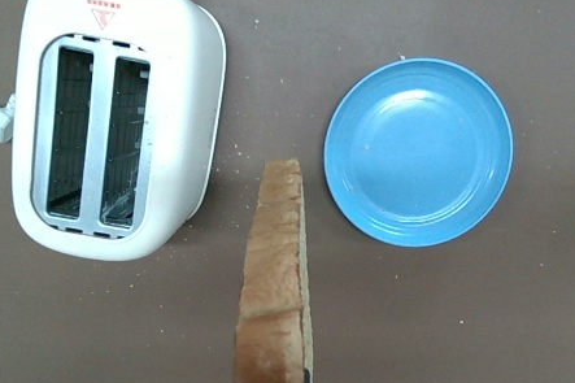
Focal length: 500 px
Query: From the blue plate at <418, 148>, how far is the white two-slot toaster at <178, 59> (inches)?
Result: Approximately 11.0 in.
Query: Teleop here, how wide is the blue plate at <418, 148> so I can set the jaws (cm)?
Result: 20.0 cm wide.
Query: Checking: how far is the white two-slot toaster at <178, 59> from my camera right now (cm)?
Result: Looks like 36.4 cm.
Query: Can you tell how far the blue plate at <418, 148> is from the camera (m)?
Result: It's 0.539 m away.
